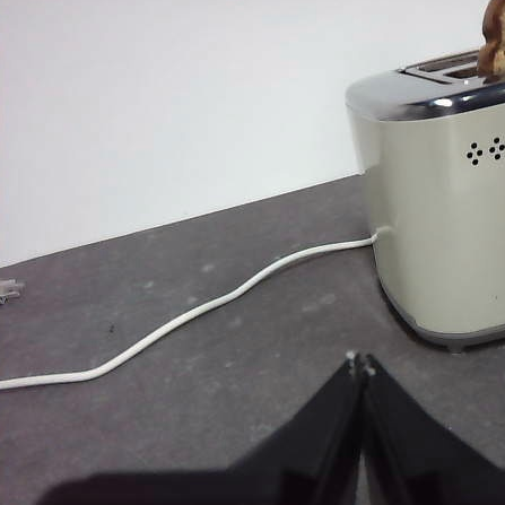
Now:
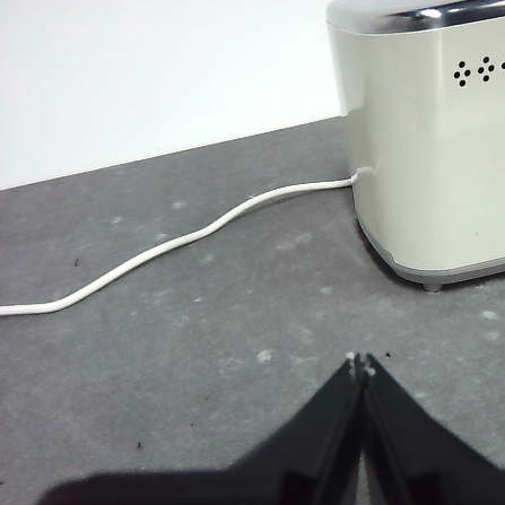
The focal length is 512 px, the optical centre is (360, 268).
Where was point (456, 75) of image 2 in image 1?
[469, 155]
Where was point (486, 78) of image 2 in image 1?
[497, 156]
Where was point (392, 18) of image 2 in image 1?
[408, 107]
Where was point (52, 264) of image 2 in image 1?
[89, 331]
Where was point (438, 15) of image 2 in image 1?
[450, 103]
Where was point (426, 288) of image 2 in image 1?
[450, 350]
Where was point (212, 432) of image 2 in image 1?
hidden
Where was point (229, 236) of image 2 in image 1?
[257, 299]
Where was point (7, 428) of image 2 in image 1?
hidden
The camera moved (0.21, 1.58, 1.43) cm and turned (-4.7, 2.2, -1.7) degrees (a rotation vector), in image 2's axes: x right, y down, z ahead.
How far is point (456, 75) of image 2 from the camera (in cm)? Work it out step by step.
Match in image 1: (469, 155)
Lens distortion: small
With the camera's turn undone = (469, 155) rotated by (4.7, -2.2, 1.7) degrees = (455, 114)
Shift in y = 114 − 75 = 39 px
Pixels from centre = 114 − 268 = -154 px
Depth = (focal length × move down − pixels from centre × move ahead) / shift = (512 × 1.58 − (-154) × 1.43) / 39 = (808.96 − (-220.22)) / 39 = 1029.18 / 39 = 26.4 cm
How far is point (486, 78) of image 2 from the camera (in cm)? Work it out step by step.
Match in image 1: (497, 156)
Lens distortion: small
With the camera's turn undone = (497, 156) rotated by (4.7, -2.2, 1.7) degrees = (483, 116)
Shift in y = 116 − 78 = 38 px
Pixels from centre = 116 − 268 = -152 px
Depth = (focal length × move down − pixels from centre × move ahead) / shift = (512 × 1.58 − (-152) × 1.43) / 38 = (808.96 − (-217.36)) / 38 = 1026.32 / 38 = 27.0 cm
